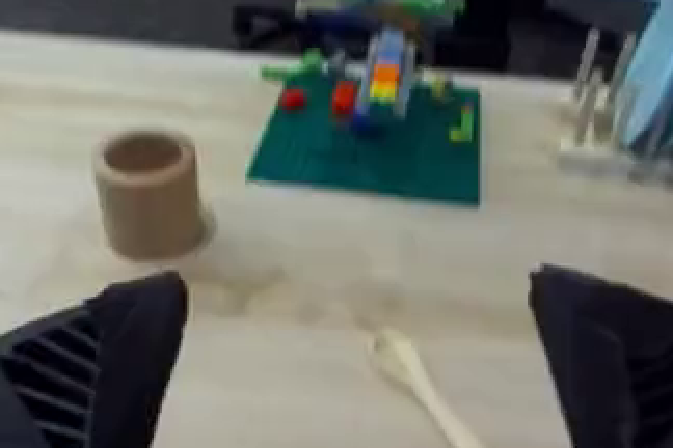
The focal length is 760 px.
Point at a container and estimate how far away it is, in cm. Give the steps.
Pixel: (146, 193)
Endpoints: (137, 128), (164, 258)
Size in the image = √((164 - 137)² + (258 - 128)²) = 133 px
Physical size ≈ 8.0 cm
Depth = focal length · physical size / size in the image = 760 · 8.0 / 133 = 45.7 cm
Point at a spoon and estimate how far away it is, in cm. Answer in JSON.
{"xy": [439, 409], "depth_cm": 37.6}
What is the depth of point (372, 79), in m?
0.501
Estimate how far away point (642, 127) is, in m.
0.508
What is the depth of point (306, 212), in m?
0.500
